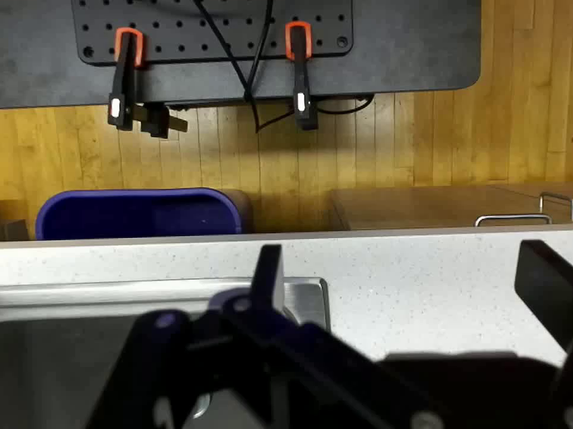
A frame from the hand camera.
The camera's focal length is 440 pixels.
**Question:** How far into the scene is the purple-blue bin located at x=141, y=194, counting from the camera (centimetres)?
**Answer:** 84.4 centimetres.

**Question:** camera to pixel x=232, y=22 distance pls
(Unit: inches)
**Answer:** 18.8 inches.

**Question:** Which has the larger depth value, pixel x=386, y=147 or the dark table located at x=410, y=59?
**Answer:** Pixel x=386, y=147.

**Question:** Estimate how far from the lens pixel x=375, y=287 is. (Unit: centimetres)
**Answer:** 47.1 centimetres.

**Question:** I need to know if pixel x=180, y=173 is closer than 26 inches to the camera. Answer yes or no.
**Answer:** No.

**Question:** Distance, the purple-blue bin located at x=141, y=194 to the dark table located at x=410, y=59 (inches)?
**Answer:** 22.3 inches.

